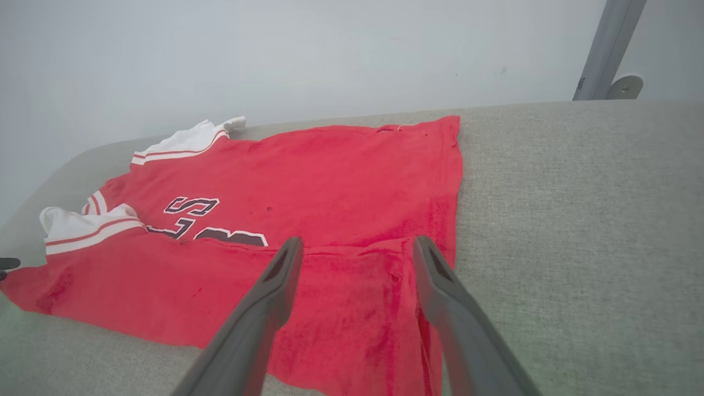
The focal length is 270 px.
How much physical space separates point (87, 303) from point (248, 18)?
438 millimetres

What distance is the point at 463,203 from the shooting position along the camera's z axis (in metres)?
0.224

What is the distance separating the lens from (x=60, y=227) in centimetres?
27.7

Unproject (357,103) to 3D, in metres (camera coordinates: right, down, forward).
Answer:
(0.011, -0.179, 0.520)

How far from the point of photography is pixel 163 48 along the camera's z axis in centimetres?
50.1

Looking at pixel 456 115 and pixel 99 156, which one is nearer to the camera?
pixel 456 115

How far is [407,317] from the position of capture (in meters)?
0.164

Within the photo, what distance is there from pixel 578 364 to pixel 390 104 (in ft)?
1.491

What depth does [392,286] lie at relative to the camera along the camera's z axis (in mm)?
178

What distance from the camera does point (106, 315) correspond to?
231mm

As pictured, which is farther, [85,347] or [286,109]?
[286,109]

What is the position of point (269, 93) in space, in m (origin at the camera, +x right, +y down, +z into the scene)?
(-0.165, -0.205, 0.539)

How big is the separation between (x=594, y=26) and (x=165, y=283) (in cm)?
59.0

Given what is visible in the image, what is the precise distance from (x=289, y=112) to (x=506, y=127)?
42.9 cm

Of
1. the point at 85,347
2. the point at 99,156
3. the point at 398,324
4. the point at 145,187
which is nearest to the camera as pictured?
the point at 398,324

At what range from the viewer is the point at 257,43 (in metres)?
0.461

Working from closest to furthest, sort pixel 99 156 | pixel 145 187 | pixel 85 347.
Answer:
pixel 85 347
pixel 145 187
pixel 99 156

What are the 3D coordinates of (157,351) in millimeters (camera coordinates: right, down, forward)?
(-156, 125, 211)

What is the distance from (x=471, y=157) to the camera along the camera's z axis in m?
0.252

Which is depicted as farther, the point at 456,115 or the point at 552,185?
the point at 456,115

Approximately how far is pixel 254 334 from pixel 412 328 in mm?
118

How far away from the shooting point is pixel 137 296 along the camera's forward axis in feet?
0.755

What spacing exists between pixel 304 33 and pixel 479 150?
0.347 metres
